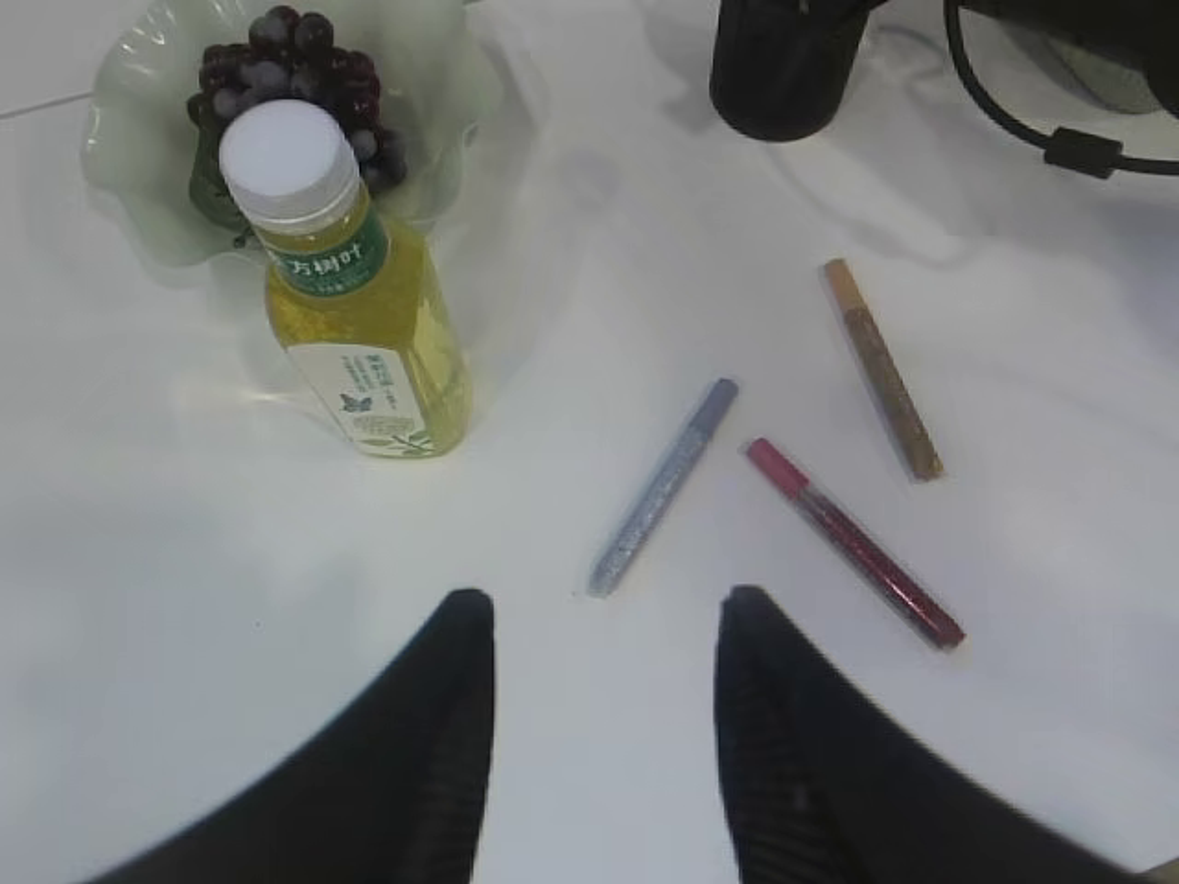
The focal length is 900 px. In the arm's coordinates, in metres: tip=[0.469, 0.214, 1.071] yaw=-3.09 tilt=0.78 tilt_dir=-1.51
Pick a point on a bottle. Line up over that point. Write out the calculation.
Bottle: at (352, 304)
Going straight down, the gripper lands at: (602, 761)
Error right in the picture ≈ -0.093 m
Error up in the picture ≈ 0.151 m
Picture right, in the arm's axes = (cos(yaw), sin(yaw)) = (cos(-3.09), sin(-3.09)) = (-0.999, -0.052)
Picture up, in the arm's axes = (-sin(yaw), cos(yaw)) = (0.052, -0.999)
Move = error right * picture right + error up * picture up = -0.093 * (-0.999, -0.052) + 0.151 * (0.052, -0.999) = (0.101, -0.146) m
New position = tip + move = (0.469, 0.214) + (0.101, -0.146) = (0.570, 0.068) m
Distance to move = sqrt(0.101^2 + (-0.146)^2) = 0.178 m
Lined up before moving (within 0.02 m)? 0.178 >= 0.02, so no
